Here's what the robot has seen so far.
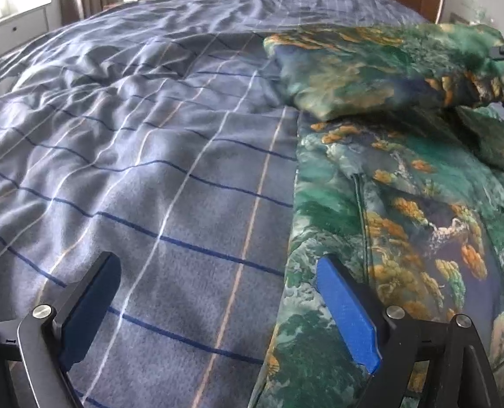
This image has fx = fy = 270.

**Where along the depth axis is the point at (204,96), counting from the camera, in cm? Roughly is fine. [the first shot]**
~28 centimetres

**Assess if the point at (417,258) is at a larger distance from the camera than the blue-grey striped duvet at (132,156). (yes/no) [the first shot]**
no

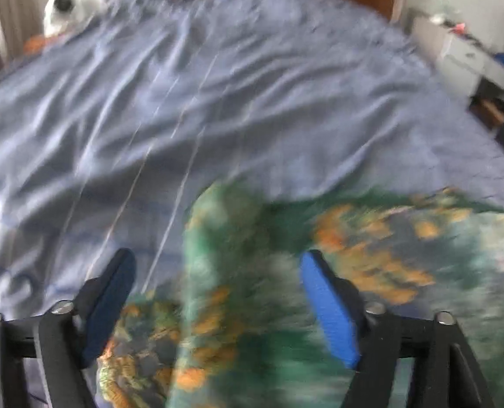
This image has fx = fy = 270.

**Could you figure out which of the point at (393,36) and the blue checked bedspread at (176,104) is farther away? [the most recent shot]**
the point at (393,36)

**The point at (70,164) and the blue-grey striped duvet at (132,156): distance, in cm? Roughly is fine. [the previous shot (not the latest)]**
~6 centimetres

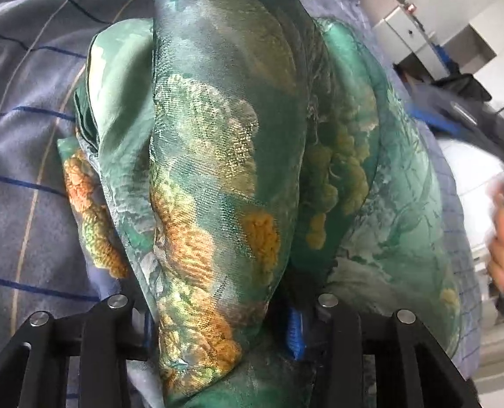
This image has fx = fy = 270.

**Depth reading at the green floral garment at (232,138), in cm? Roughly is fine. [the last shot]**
~6 centimetres

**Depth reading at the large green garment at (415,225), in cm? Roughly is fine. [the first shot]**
~16 centimetres

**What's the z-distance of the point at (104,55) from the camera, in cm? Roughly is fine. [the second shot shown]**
~54 centimetres

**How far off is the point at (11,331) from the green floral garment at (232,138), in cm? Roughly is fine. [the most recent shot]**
~11 centimetres

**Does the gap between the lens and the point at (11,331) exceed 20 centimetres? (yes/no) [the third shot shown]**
no

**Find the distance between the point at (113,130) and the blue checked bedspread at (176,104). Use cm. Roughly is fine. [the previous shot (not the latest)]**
~11 centimetres

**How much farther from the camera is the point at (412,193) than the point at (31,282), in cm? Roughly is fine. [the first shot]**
~6 centimetres

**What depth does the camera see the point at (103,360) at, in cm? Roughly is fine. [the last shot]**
~5 centimetres

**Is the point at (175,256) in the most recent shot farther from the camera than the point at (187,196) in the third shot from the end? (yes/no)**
no

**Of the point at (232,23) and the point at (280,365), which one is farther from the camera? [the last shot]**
the point at (280,365)

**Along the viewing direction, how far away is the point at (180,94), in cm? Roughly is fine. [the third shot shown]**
~6 centimetres

